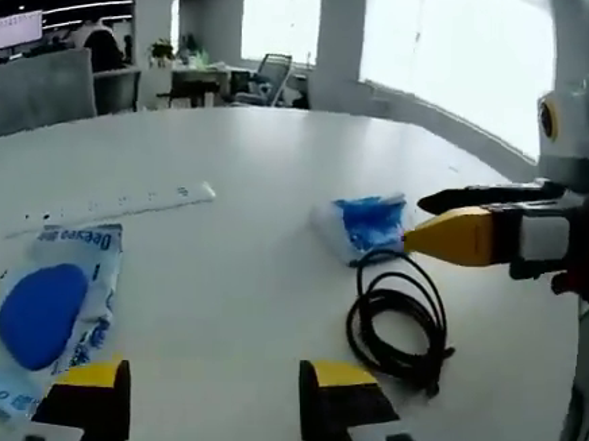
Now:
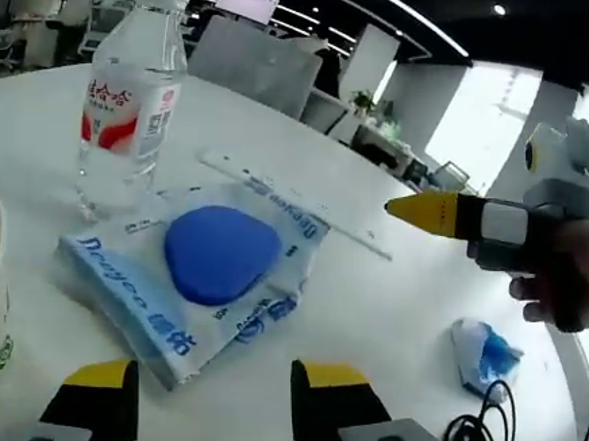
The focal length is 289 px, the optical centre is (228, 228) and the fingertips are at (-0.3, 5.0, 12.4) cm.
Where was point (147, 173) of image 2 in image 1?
out of view
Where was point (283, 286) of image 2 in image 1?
[94, 313]
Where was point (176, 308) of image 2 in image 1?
[29, 382]
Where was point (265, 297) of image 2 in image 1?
[83, 331]
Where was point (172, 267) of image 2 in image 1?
[14, 353]
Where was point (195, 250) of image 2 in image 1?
[22, 328]
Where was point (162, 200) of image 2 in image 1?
out of view
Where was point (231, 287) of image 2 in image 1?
[59, 340]
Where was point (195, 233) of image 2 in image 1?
[16, 315]
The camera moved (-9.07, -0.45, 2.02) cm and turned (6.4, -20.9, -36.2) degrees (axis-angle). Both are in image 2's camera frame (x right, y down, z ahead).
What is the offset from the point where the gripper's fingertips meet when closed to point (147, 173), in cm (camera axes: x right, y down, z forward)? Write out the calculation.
Match in image 1: out of view, so can't triangulate
Depth ≈ 21.2 cm
Right of the camera ≈ -6.2 cm
Down from the camera ≈ -4.3 cm
From the fingertips = (right, down, depth) − fingertips = (-6.2, -4.3, 21.2) − (-0.3, 5.0, 12.4) = (-5.9, -9.3, 8.8) cm
Is that point where the fingertips would close? no
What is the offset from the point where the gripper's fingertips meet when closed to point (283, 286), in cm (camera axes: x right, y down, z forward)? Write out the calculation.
Match in image 1: (94, 313)
Lens distortion: too large to triangulate
Depth ≈ 20.8 cm
Right of the camera = (x − centre x) × depth ÷ focal length = (283 − 228) × 20.8 ÷ 289 = 4.0 cm
Down from the camera = (y − centre y) × depth ÷ focal length = (286 − 228) × 20.8 ÷ 289 = 4.2 cm
From the fingertips = (right, down, depth) − fingertips = (4.0, 4.2, 20.8) − (-0.3, 5.0, 12.4) = (4.3, -0.8, 8.4) cm
Is that point where the fingertips would close? no
